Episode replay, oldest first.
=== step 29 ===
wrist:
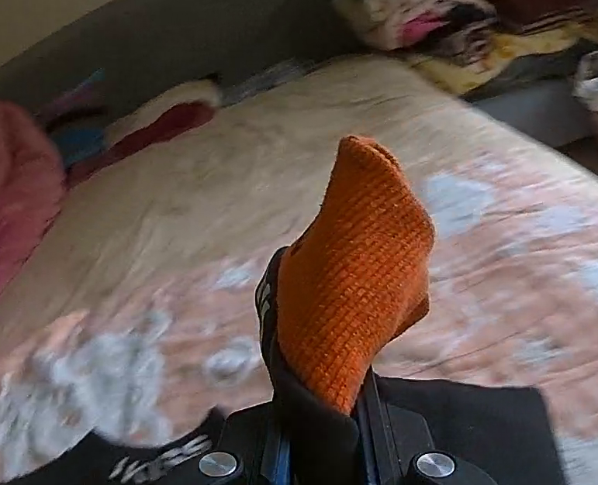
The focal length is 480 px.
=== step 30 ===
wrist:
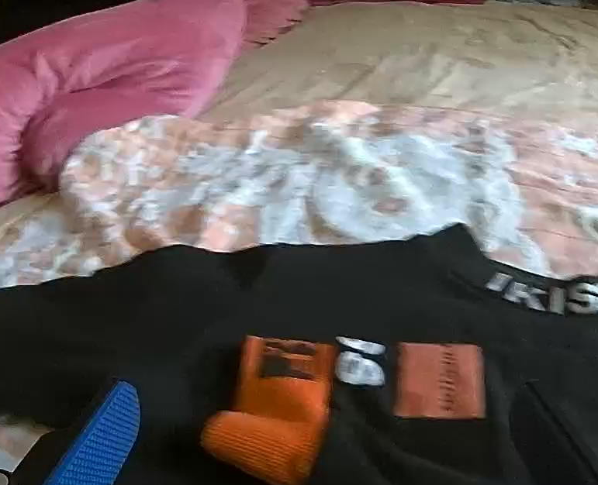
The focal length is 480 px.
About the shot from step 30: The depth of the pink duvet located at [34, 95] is 0.53 m.
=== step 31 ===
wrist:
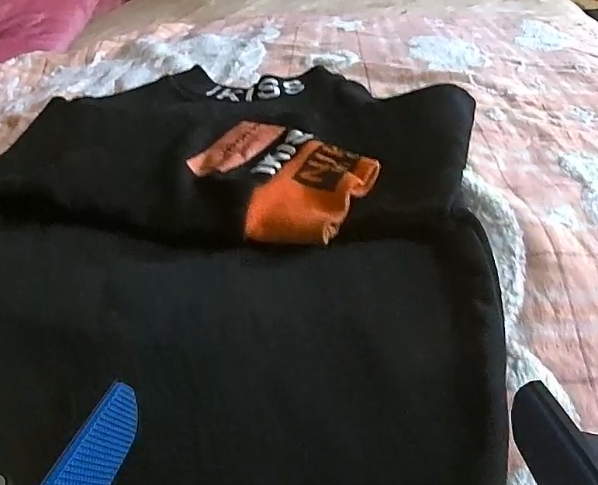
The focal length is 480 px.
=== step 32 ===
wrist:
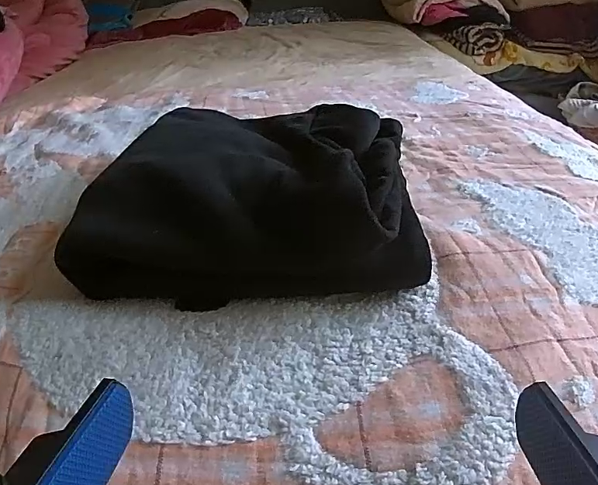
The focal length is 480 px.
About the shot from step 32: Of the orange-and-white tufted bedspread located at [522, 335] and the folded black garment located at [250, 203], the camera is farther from the folded black garment.
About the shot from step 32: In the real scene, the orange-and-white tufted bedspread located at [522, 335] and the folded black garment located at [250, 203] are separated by 0.15 m, point to point.
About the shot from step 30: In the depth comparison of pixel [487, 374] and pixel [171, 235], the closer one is pixel [487, 374].
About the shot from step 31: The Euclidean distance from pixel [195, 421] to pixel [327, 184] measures 0.16 m.
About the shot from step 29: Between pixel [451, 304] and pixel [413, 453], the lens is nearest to pixel [413, 453].
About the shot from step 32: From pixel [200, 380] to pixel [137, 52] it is 1.37 m.
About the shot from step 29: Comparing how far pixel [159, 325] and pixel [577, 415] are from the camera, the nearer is pixel [577, 415].
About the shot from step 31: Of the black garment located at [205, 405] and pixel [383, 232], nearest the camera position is the black garment located at [205, 405].
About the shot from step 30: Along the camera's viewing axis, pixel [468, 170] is 0.42 m out.
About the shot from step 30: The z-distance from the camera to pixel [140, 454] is 0.21 m.
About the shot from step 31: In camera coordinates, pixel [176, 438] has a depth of 0.18 m.
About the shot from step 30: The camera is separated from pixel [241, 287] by 0.30 m.
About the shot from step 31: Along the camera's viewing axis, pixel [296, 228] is 0.26 m out.
